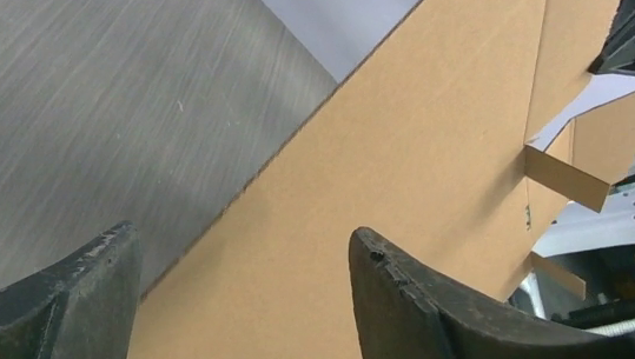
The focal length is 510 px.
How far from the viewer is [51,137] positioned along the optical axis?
39.9 cm

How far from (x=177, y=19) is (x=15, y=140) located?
0.955 ft

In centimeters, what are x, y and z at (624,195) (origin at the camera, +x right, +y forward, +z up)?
(36.7, 66.4, -1.9)

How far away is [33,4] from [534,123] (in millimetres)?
427

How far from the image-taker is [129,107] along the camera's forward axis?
0.482m

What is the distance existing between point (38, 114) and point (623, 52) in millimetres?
430

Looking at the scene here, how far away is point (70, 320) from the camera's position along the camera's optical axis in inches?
3.29

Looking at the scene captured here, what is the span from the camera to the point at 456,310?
0.083m

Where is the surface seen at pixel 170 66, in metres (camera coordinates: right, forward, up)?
(-0.167, 0.557, 0.128)

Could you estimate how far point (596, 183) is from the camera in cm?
34.8

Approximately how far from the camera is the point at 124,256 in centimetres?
11.9

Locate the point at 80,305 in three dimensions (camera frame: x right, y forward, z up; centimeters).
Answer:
(-4.4, 8.9, -2.3)

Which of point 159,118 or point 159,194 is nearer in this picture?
point 159,194

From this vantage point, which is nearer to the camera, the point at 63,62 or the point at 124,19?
the point at 63,62

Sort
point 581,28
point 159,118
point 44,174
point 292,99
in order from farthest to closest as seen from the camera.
point 292,99 → point 159,118 → point 44,174 → point 581,28

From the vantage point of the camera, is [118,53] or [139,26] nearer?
[118,53]

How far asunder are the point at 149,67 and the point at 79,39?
3.23 inches

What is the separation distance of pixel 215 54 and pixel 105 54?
0.577 feet

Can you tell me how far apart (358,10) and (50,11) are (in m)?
0.503

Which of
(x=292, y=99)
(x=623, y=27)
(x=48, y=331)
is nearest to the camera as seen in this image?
(x=48, y=331)

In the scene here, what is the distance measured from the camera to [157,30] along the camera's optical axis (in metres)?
0.565

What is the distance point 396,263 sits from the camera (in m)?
0.109

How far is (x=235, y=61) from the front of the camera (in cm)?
66.7
